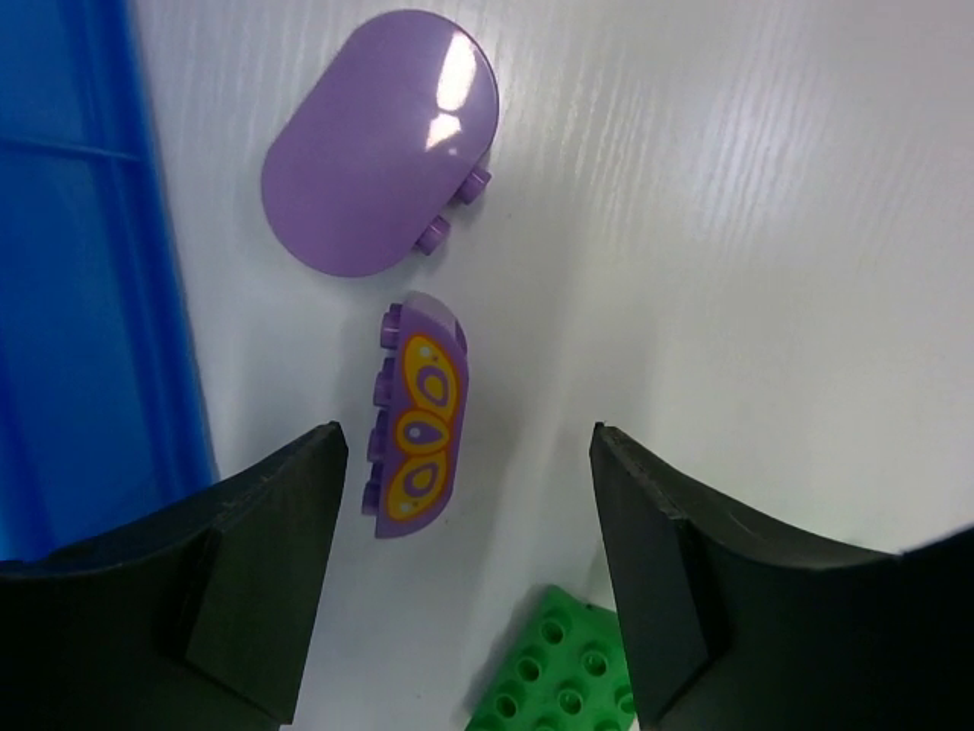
Prompt: If the purple lego at (387, 140) were nudged slightly to the right in the image, would the gap between it and the green brick at (563, 676) in the photo shrink?
Options: yes | no
Response: yes

Prompt: From the camera's view, does putting your hand on the right side of the purple lego at (387, 140) and pushing move the purple lego at (387, 140) toward the green brick at (563, 676)?
Options: yes | no
Response: no

Prompt: Which image half, left or right, should the arm drop a lid in so it is on the other side from the part of the blue tray at (107, 326)?
Options: right | left
Response: right

